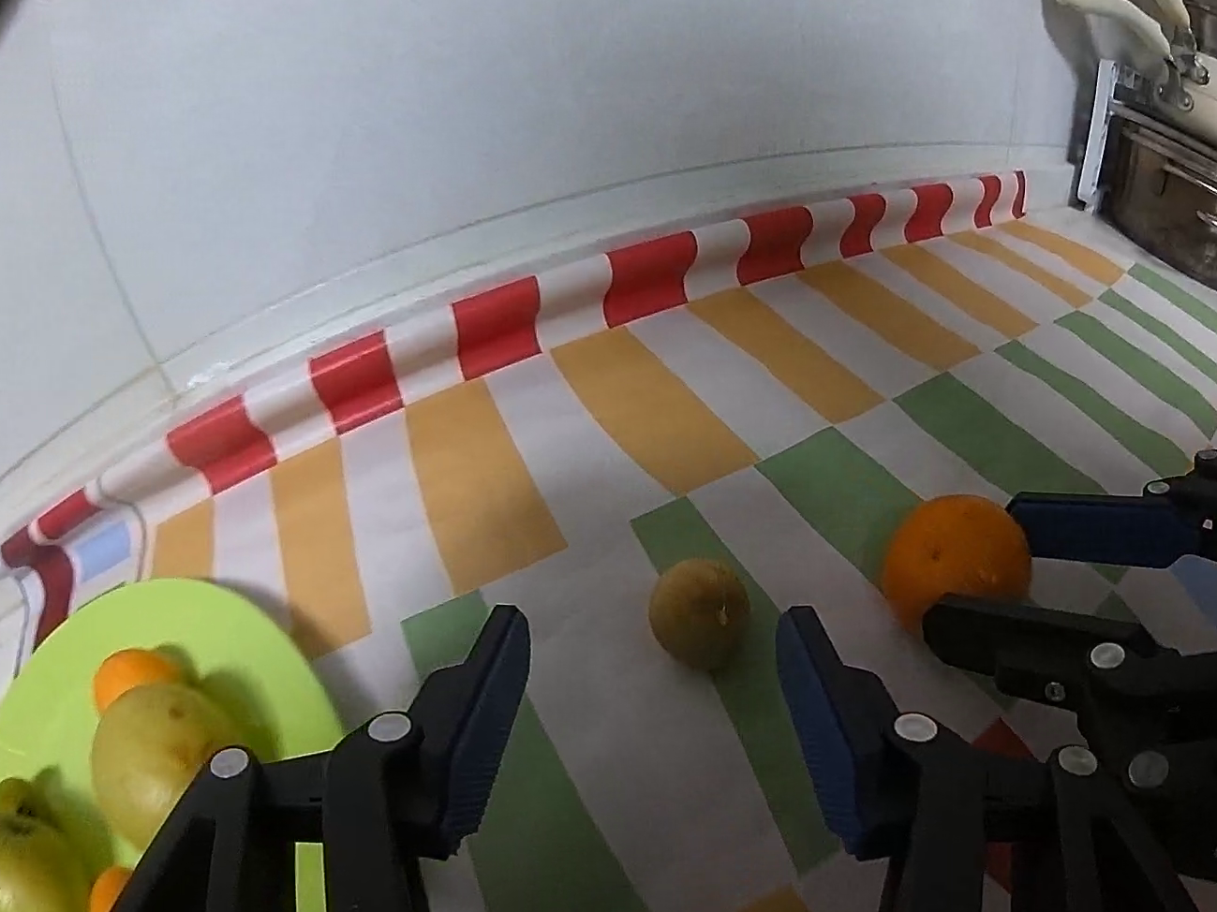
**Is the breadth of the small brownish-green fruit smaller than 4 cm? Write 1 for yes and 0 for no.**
1

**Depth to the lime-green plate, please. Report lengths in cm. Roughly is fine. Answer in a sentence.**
The distance between the camera and the lime-green plate comes out to 14 cm.

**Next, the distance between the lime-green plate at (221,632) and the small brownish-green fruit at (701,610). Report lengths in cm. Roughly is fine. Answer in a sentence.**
In the real scene, the lime-green plate and the small brownish-green fruit are separated by 15 cm, point to point.

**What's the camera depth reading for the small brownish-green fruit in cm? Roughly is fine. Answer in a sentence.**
Looking through the camera, the small brownish-green fruit is about 13 cm away.

